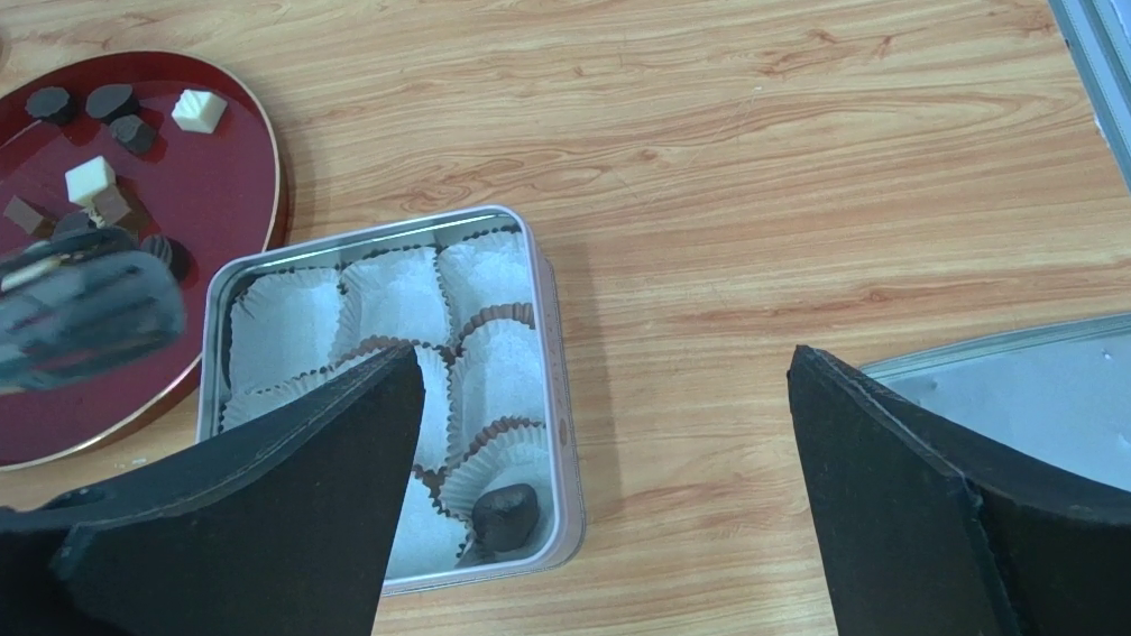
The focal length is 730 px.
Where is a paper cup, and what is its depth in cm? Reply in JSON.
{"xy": [287, 309], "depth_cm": 41.3}
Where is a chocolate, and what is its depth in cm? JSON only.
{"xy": [507, 507], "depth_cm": 35.5}
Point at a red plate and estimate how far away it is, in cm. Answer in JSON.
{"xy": [208, 185], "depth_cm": 49.2}
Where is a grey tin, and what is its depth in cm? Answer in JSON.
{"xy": [448, 227], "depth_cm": 40.4}
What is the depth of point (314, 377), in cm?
39.2
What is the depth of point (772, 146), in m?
0.440
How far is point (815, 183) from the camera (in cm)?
42.6
